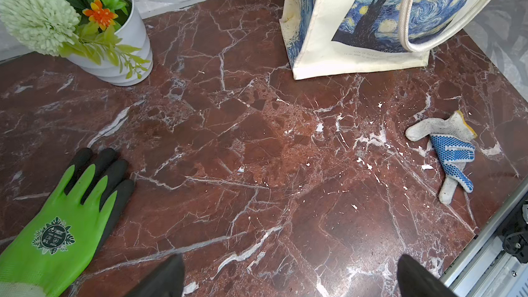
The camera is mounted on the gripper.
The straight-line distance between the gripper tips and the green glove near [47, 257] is 38.0 cm.
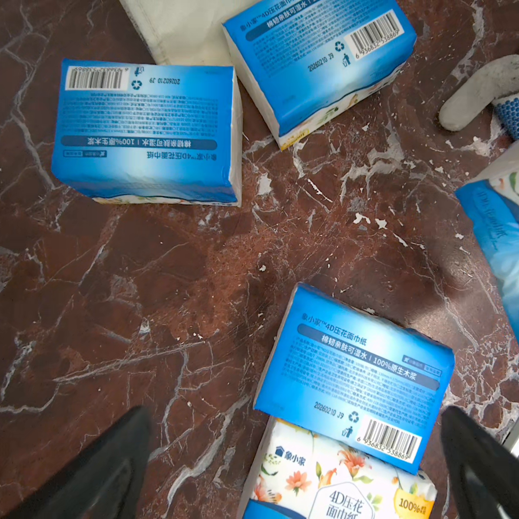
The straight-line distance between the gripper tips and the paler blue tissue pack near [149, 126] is 21.6 cm.
